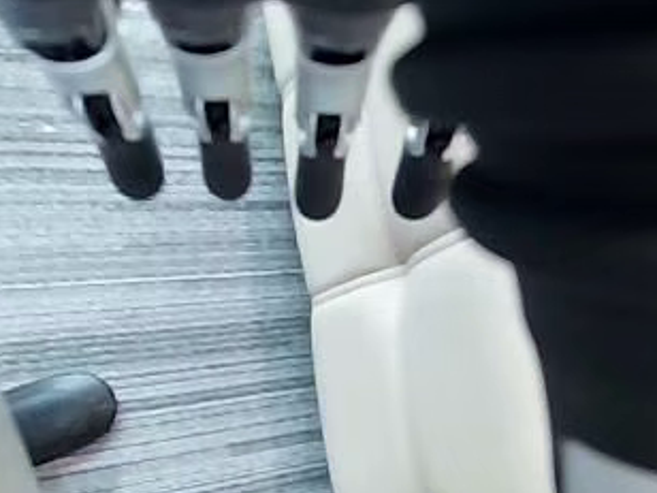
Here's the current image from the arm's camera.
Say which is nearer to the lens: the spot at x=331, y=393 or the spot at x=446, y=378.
spot at x=446, y=378

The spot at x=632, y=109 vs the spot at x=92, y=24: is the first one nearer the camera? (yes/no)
yes

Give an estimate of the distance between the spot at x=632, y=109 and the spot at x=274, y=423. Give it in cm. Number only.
60.0

